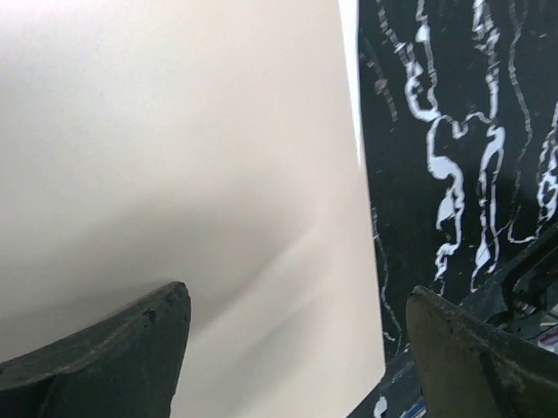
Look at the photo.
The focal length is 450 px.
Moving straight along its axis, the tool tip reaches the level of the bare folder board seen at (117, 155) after 26 millimeters.
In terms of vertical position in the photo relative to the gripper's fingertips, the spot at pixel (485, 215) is further up.
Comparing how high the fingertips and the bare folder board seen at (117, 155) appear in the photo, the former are lower.
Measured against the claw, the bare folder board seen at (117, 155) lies left.
